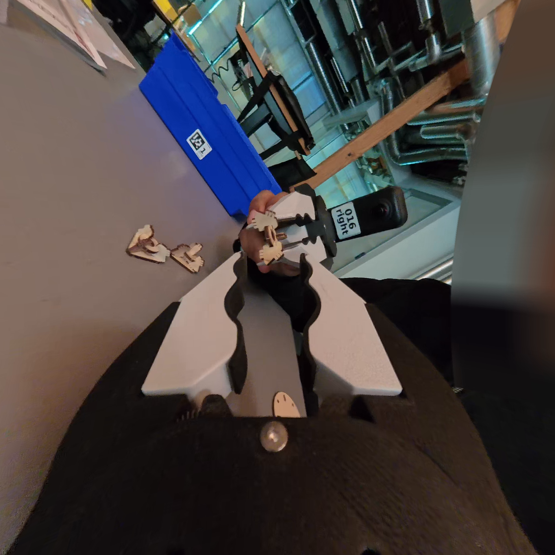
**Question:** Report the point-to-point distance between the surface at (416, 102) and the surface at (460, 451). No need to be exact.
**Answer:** They're about 3.34 meters apart.

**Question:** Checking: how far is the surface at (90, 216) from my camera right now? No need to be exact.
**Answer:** That's 0.16 meters.

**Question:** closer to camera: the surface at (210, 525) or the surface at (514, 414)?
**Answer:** The surface at (210, 525) is nearer the lens.

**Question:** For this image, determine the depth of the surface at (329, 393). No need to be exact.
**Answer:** Roughly 0.07 meters.

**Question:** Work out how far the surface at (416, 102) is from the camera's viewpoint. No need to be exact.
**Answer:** Its depth is about 2.43 meters.

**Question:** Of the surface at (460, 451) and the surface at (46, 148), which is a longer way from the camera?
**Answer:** The surface at (46, 148), it's more distant.

